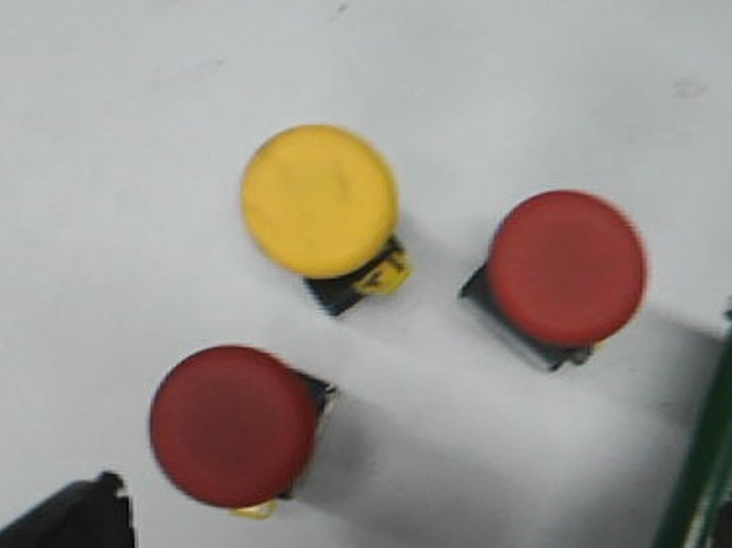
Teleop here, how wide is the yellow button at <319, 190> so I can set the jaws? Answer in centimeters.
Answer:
About 3.7 centimeters across.
